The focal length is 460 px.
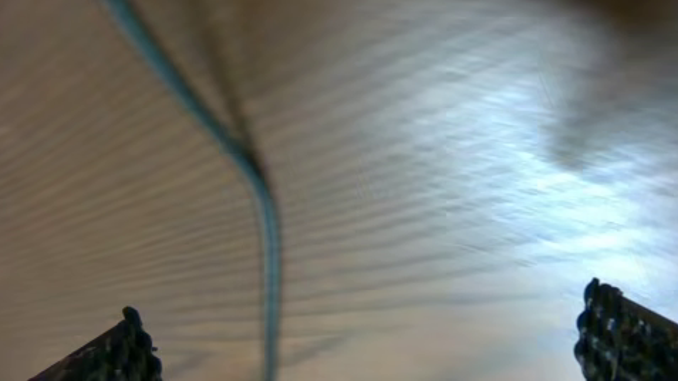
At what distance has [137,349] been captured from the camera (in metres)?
0.093

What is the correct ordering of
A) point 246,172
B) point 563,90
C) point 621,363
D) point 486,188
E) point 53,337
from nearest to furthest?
point 621,363
point 563,90
point 486,188
point 246,172
point 53,337

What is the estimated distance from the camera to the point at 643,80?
94mm

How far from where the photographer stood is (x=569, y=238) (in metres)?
0.122

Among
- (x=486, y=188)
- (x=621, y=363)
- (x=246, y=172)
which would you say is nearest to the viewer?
(x=621, y=363)

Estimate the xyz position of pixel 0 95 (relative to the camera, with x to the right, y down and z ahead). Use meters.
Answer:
(-0.113, -0.032, 0.156)

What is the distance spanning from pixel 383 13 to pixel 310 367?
0.153 m

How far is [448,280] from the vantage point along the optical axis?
0.477 feet

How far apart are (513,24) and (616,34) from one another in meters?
0.020

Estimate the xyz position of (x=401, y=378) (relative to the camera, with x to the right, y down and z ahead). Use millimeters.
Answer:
(25, 75, 185)

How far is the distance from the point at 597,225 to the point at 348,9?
8.3 cm

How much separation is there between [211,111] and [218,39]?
23 millimetres

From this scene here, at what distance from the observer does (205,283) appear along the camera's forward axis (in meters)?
0.186

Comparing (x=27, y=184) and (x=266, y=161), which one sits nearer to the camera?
(x=266, y=161)

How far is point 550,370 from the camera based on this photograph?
15.6 cm

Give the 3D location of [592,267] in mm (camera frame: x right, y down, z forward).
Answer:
(70, 21, 126)

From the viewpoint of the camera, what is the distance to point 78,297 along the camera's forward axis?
0.224 m

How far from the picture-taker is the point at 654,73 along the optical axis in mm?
92

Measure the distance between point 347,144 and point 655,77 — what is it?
0.072 metres

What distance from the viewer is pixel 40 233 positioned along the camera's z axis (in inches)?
7.88

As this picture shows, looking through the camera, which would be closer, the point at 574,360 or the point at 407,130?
the point at 574,360

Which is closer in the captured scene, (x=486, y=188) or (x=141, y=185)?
(x=486, y=188)

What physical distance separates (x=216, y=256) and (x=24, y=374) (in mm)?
235
